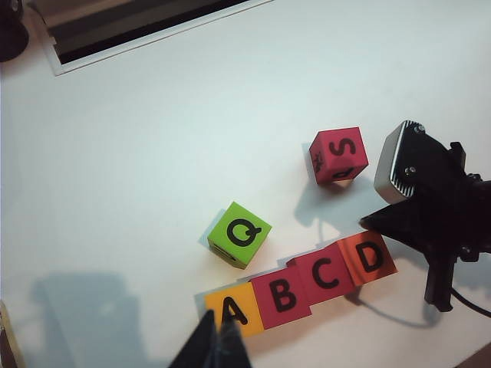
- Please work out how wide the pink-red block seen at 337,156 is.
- 0.069 m
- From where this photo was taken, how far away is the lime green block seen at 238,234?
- 0.371 m
